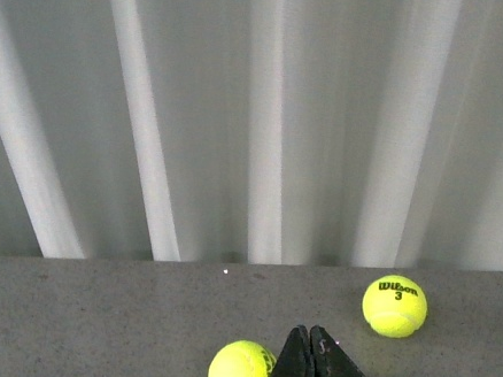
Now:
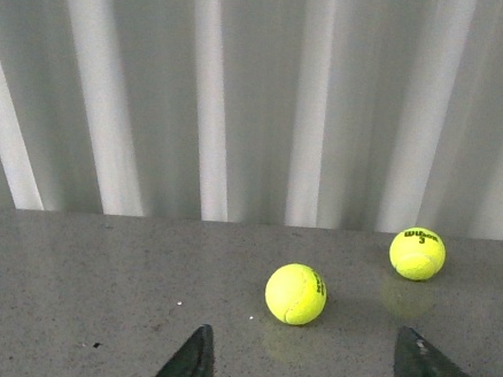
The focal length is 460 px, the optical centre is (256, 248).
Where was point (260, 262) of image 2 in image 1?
[212, 319]
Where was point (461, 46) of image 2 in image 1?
[443, 59]
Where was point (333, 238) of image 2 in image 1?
[301, 279]
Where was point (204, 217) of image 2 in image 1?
[155, 256]
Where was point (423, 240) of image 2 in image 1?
[399, 296]
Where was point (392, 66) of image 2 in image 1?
[361, 82]
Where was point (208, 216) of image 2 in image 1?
[159, 255]
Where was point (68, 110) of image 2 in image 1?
out of view
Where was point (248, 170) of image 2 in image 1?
[200, 205]
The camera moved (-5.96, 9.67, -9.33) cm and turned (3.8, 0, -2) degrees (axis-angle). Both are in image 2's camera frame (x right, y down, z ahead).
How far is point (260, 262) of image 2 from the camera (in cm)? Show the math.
Same point in image 1: (212, 319)
Lens distortion: small
Without the rotation = (212, 319) rotated by (-3.8, 0, 2) degrees = (208, 349)
Shift in y = 349 - 262 = 87 px
Pixels from centre = 349 - 248 = 101 px
Depth = (focal length · move down - pixels from centre · move ahead) / shift = (460 · 9.67 - 101 · (-9.33)) / 87 = (4448.2 - (-942.33)) / 87 = 5390.53 / 87 = 62.0 cm
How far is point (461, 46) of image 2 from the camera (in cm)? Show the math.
Same point in image 1: (443, 59)
Lens distortion: small
Without the rotation = (443, 59) rotated by (-3.8, 0, 2) degrees = (444, 100)
Shift in y = 100 - 46 = 54 px
Pixels from centre = 100 - 248 = -148 px
Depth = (focal length · move down - pixels from centre · move ahead) / shift = (460 · 9.67 - (-148) · (-9.33)) / 54 = (4448.2 - 1380.84) / 54 = 3067.36 / 54 = 56.8 cm
